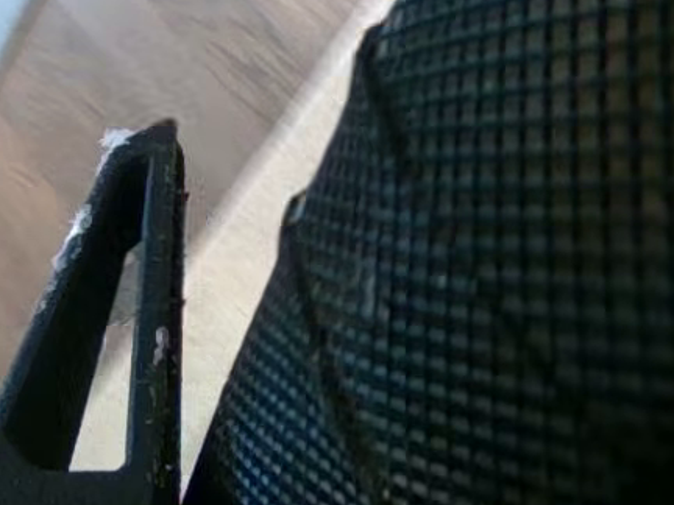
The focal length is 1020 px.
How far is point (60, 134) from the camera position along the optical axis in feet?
5.881

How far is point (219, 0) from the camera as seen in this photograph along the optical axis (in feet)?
5.130

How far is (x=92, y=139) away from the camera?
5.355 ft

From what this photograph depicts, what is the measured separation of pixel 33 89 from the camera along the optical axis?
1831mm

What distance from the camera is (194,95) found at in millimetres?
1595
